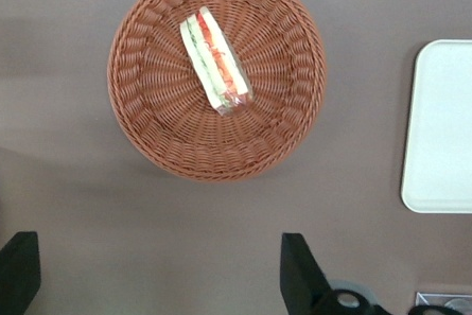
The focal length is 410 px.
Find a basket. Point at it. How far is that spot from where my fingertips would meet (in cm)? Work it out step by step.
Where the fingertips would meet: at (163, 239), depth ~ 16.3 cm
Basket: at (163, 111), depth ~ 60.5 cm
Forward = object depth - fingertip depth = 60.5 - 16.3 = 44.2 cm
Right of the fingertips ~ -3.2 cm
Down from the fingertips ~ -4.6 cm
Distance = sqrt(forward**2 + right**2 + down**2) = sqrt(44.2**2 + (-3.2)**2 + (-4.6)**2) = 44.6 cm
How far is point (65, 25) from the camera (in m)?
0.598
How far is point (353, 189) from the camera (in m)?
0.636
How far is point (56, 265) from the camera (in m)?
0.669
